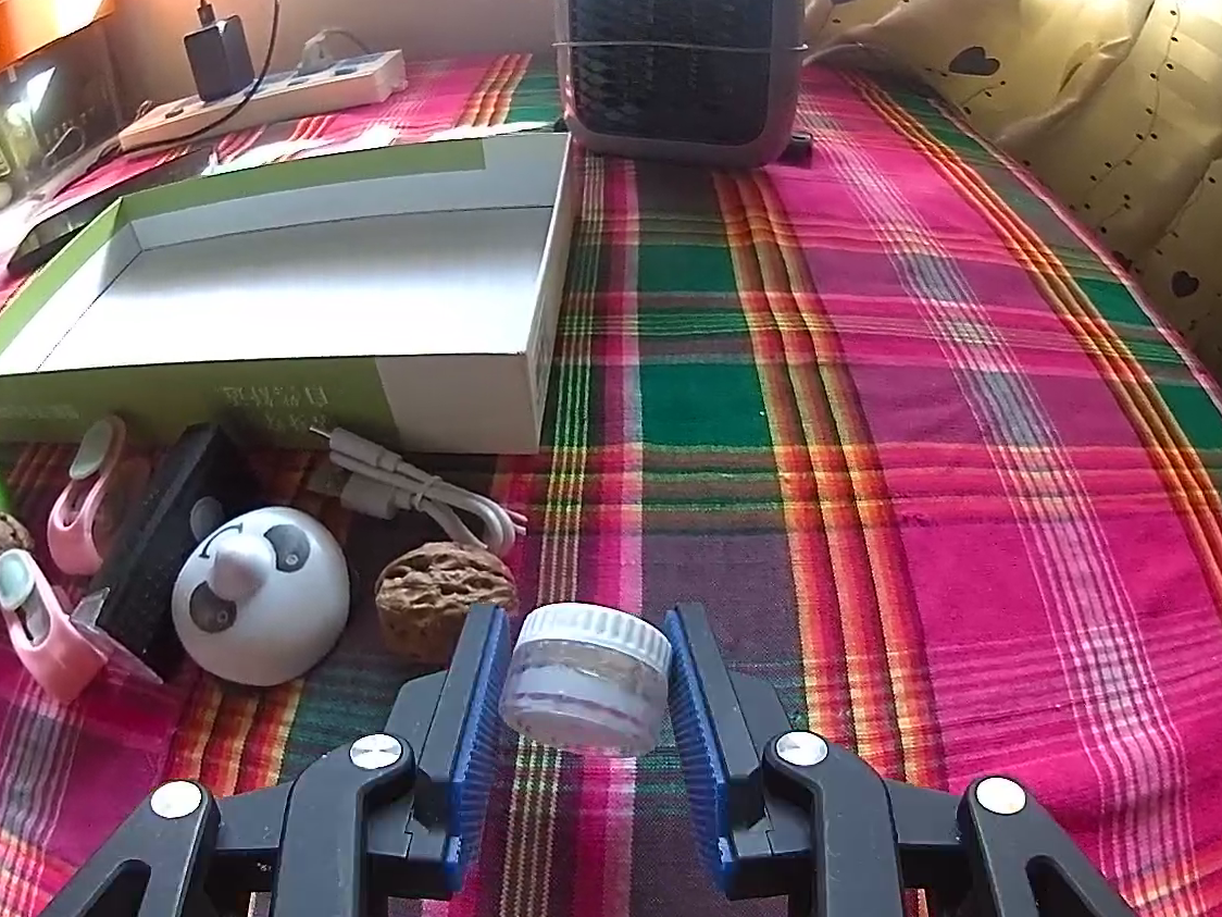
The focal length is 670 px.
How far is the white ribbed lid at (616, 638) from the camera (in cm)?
10.8
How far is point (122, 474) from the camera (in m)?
0.167
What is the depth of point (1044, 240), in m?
0.265
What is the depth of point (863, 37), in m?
0.421
